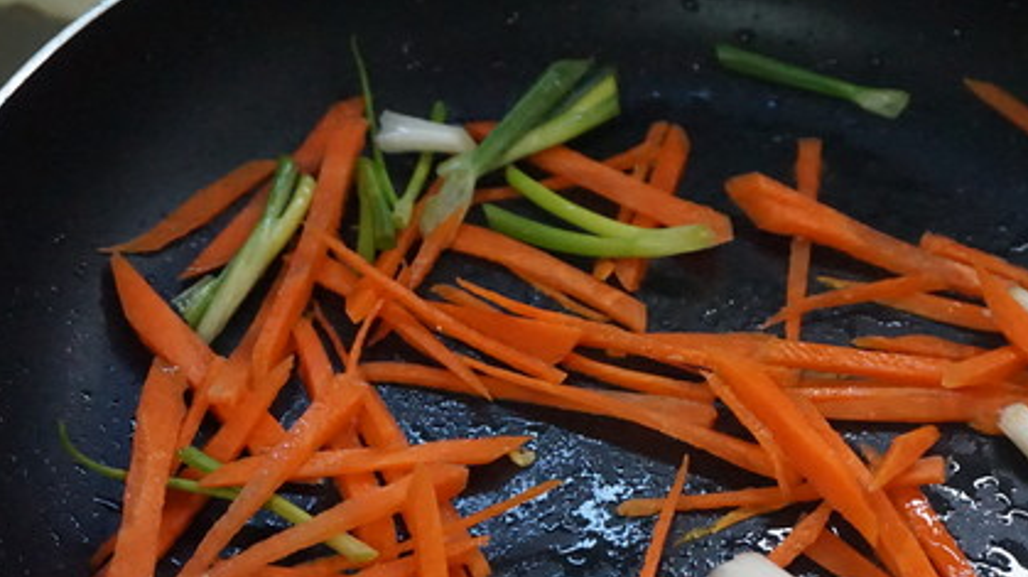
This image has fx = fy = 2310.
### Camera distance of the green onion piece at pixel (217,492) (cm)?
41.2 centimeters.

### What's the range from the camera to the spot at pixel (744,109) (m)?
0.491 meters.

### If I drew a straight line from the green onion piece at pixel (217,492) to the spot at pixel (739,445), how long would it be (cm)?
9.4 centimeters.

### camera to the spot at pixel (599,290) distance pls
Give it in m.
0.448 meters.

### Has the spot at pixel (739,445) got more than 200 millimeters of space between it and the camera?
Yes.

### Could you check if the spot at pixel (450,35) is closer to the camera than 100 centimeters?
Yes.

